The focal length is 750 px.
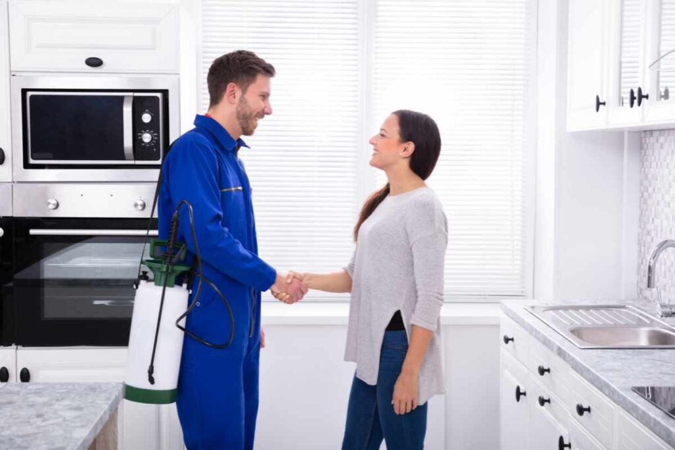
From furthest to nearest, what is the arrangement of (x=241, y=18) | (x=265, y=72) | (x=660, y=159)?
(x=241, y=18) → (x=660, y=159) → (x=265, y=72)

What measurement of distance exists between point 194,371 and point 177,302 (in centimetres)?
23

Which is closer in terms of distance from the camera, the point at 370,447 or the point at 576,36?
the point at 370,447

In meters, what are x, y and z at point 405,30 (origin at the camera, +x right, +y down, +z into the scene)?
(0.31, -0.88, 3.41)

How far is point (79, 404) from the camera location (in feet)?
4.60

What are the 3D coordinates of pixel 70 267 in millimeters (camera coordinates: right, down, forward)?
(-993, 157, 2793)

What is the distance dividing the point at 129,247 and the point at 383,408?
120 cm

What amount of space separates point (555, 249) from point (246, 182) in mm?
1399

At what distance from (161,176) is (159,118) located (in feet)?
2.00

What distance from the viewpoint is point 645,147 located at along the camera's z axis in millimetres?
2980

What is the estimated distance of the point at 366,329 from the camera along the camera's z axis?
220cm

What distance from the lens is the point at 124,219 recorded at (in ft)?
9.20

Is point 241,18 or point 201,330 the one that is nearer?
point 201,330

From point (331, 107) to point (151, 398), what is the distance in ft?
5.84

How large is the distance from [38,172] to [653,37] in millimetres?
2145

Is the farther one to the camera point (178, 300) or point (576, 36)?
point (576, 36)

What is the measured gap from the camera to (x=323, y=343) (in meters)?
3.19

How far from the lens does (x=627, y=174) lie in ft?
9.93

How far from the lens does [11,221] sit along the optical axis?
109 inches

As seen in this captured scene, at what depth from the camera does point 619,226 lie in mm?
3064

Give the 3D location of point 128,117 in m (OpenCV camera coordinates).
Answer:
(-0.77, -0.39, 2.75)

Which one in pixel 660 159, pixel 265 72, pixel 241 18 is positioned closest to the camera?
pixel 265 72

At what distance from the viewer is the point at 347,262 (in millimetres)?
3447
